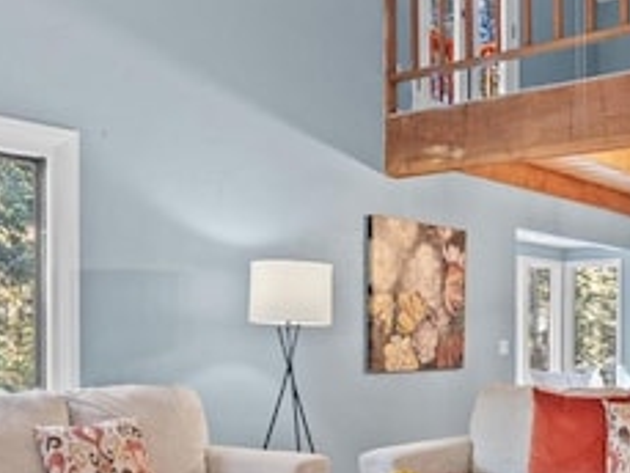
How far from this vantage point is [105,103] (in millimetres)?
4514

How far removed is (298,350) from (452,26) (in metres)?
2.66

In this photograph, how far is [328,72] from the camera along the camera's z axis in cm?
559

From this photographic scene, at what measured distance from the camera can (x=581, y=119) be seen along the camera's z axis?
15.7 ft

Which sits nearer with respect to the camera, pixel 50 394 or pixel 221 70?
pixel 50 394

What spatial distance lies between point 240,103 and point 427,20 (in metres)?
1.78

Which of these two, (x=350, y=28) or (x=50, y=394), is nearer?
(x=50, y=394)

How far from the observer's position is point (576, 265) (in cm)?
857

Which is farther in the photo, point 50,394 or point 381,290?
point 381,290

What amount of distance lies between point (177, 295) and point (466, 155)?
1.84 meters

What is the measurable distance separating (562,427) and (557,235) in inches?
152

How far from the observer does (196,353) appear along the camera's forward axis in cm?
475

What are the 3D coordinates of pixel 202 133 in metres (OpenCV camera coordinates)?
(-0.53, -0.51, 4.91)

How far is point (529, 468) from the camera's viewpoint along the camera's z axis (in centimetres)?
379

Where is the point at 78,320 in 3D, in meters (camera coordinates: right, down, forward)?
(-1.01, 0.38, 4.33)

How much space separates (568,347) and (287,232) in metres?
4.15

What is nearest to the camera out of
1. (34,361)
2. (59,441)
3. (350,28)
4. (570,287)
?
(59,441)

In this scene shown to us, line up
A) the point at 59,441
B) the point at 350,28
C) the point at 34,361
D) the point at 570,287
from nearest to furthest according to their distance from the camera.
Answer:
the point at 59,441 → the point at 34,361 → the point at 350,28 → the point at 570,287

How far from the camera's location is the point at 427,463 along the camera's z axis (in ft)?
13.1

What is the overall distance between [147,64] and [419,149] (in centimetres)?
174

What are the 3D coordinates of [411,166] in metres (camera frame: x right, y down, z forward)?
(0.61, -0.43, 5.74)

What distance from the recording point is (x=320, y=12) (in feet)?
18.3

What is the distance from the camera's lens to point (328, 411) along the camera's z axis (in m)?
5.41
